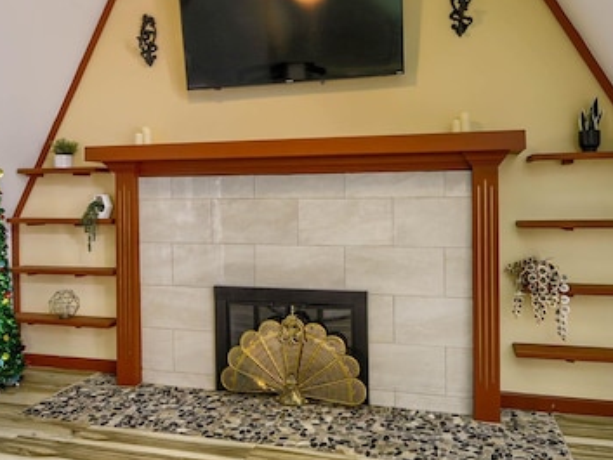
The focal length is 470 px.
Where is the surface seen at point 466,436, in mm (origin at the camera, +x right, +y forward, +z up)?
(877, 2552, -1108)

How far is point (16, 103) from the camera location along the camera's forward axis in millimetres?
3352

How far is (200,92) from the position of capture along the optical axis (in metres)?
3.31

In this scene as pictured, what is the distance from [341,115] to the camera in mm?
3022

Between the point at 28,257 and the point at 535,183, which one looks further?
the point at 28,257

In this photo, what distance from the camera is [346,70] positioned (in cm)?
283

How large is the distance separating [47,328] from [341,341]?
2.39 m

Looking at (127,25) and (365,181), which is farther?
(127,25)

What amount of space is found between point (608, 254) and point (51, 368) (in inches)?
159

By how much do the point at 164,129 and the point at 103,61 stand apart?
2.41ft

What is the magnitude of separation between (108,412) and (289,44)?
2531 mm

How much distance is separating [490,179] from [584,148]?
1.87ft

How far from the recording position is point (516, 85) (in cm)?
271

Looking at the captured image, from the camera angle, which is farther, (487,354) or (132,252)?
(132,252)

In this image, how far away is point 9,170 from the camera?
3657 mm

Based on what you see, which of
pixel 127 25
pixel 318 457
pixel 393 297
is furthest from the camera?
pixel 127 25

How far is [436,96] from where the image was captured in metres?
2.85

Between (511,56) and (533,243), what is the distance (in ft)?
3.78

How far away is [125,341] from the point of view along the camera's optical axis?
133 inches

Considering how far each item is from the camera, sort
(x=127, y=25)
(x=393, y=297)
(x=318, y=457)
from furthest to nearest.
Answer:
(x=127, y=25), (x=393, y=297), (x=318, y=457)

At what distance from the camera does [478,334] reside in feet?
8.78

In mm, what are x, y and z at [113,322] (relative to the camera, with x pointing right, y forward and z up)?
(-1383, 3548, -652)

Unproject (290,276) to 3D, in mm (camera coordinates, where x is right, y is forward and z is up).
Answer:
(-88, 3085, -294)
